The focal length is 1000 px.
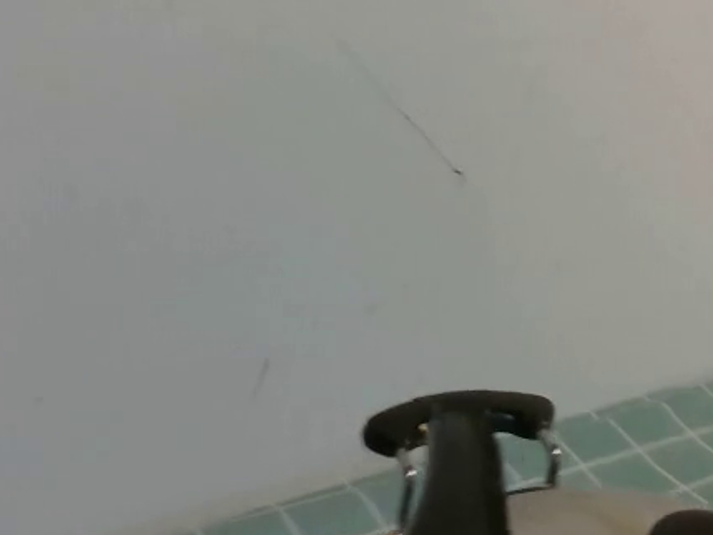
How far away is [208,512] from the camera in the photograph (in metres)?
0.595

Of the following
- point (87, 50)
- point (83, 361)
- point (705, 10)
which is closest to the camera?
point (87, 50)

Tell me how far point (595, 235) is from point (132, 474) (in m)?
0.343

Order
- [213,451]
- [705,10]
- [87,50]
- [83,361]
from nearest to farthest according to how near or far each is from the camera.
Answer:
[87,50], [83,361], [213,451], [705,10]

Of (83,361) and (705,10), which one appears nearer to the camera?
(83,361)

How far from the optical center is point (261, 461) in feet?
1.979

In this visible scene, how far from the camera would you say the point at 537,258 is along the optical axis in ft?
2.182

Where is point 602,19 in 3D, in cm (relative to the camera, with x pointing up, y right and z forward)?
(15.1, 14.9, 61.3)

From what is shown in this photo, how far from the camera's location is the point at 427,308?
2.062 feet

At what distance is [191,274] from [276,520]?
17.6 cm

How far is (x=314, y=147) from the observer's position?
0.538m

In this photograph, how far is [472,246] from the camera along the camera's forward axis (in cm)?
63.0

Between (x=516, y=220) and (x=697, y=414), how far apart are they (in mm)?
252

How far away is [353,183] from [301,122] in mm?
53

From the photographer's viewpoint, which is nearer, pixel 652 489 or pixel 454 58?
pixel 454 58

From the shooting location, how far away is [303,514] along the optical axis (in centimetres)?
62.1

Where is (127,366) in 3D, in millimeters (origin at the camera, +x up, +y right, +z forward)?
(-52, -121, 527)

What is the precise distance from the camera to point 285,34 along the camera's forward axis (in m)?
0.502

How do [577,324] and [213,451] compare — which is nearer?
[213,451]

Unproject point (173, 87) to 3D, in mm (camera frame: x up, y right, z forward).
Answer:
(87, -88, 481)

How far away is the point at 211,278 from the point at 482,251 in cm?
18.8

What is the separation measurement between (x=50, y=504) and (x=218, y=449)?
9.7 cm

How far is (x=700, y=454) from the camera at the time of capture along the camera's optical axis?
28.69 inches
